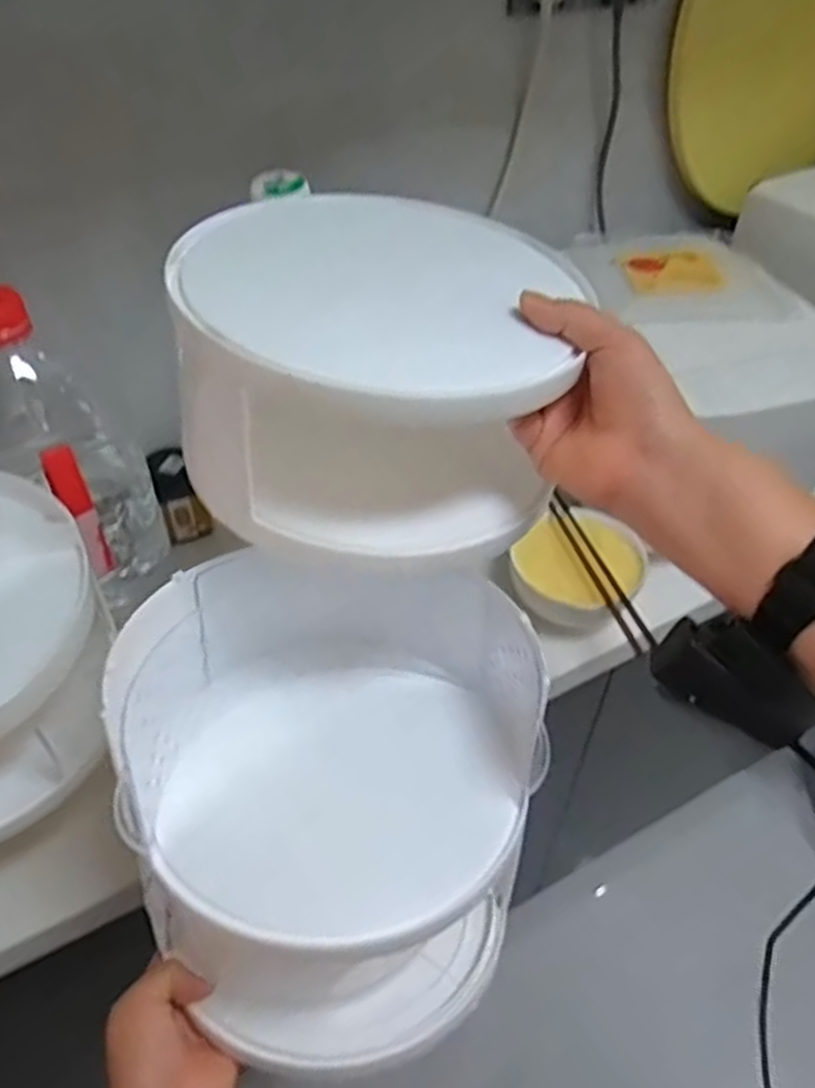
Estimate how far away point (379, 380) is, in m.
0.415
